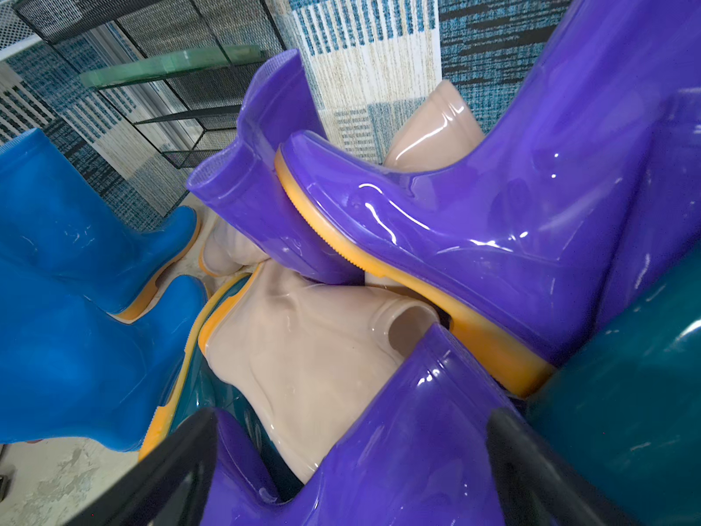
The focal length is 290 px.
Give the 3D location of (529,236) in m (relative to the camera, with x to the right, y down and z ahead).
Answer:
(0.099, -0.014, 0.163)

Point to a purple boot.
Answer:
(415,433)

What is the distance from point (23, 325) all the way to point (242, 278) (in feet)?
0.698

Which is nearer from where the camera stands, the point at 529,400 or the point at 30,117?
the point at 529,400

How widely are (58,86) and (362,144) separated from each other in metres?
0.578

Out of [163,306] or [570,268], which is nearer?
[570,268]

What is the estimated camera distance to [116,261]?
0.515 metres

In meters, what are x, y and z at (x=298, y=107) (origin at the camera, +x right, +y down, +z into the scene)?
(-0.047, -0.130, 0.265)

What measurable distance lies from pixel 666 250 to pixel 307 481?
24.2 cm

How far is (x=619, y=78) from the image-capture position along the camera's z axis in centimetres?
15.0

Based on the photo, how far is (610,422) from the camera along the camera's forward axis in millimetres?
136

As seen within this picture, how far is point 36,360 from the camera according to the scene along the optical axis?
29.8 centimetres

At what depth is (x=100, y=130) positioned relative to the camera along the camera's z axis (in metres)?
0.617

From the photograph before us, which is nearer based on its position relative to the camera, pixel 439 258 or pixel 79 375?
pixel 439 258

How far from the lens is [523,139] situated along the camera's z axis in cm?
16.4

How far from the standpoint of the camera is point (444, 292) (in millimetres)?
187

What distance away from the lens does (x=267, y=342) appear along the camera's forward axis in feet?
0.996

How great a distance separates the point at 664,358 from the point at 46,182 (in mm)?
645
